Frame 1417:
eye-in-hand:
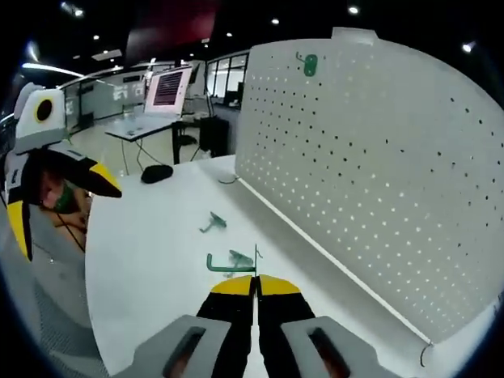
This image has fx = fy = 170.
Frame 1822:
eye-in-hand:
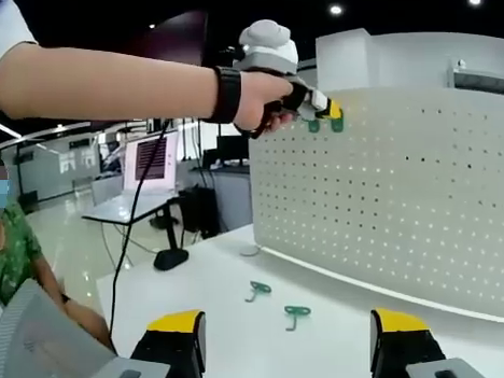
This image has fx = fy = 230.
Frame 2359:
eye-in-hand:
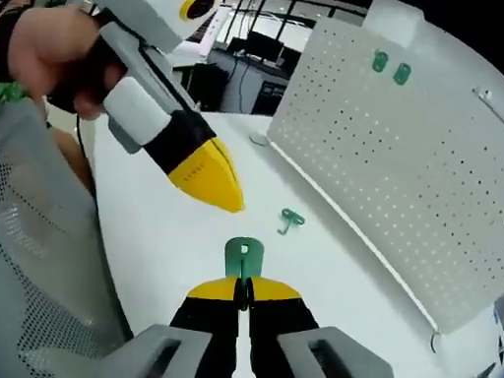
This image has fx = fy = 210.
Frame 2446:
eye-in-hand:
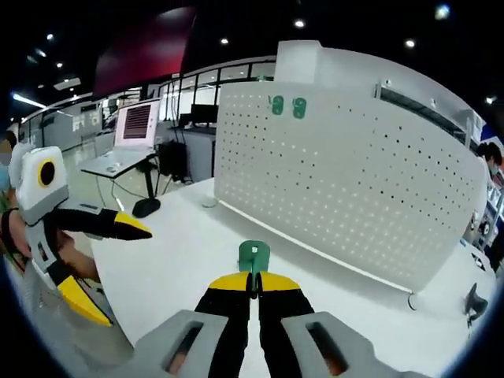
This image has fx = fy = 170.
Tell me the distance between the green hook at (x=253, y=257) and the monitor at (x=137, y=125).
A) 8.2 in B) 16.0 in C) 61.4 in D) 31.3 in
D)
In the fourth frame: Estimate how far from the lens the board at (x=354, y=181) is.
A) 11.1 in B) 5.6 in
A)
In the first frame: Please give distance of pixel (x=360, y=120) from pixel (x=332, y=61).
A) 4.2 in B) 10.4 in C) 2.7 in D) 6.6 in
A)
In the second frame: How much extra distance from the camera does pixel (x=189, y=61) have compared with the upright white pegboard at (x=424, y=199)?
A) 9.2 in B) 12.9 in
B)
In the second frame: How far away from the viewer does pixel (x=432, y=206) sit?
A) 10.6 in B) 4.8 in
A)
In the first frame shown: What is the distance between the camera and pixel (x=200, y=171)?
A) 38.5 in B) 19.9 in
B)
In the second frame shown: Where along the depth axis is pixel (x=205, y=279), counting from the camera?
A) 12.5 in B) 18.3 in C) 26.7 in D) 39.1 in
B)
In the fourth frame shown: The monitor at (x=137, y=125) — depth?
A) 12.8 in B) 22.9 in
B)
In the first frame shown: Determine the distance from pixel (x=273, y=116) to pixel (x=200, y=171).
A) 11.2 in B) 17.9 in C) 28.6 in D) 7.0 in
A)
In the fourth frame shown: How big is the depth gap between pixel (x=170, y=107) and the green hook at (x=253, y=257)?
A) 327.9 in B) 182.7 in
B)
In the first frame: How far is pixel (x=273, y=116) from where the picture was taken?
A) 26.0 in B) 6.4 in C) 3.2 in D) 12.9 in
D)
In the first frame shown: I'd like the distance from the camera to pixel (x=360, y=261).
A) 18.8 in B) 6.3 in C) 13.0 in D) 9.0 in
D)
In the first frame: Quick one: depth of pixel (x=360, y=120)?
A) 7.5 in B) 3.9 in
A)
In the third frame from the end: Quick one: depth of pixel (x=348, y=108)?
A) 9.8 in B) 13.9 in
B)
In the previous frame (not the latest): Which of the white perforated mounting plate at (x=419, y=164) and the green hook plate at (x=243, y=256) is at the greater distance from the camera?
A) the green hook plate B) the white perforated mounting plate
B)
